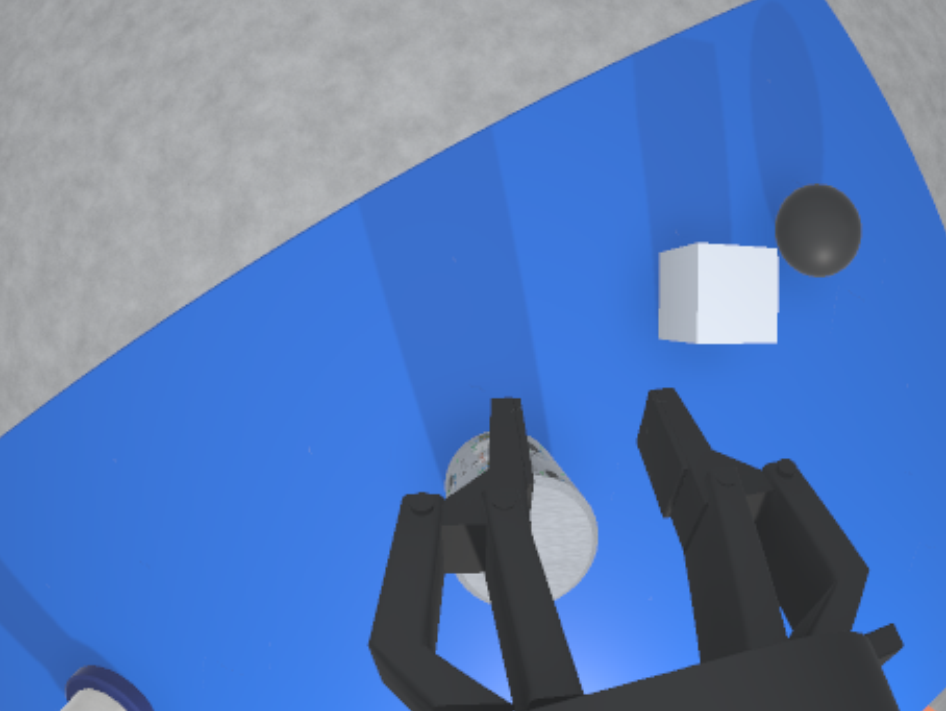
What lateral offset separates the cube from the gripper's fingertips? 12.8 cm right.
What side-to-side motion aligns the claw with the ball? 21.1 cm right.
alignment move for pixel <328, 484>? 11.4 cm left and 19.5 cm down.
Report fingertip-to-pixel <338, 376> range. 24.8 cm.
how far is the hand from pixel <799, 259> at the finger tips 28.8 cm.
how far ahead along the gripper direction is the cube 16.2 cm.
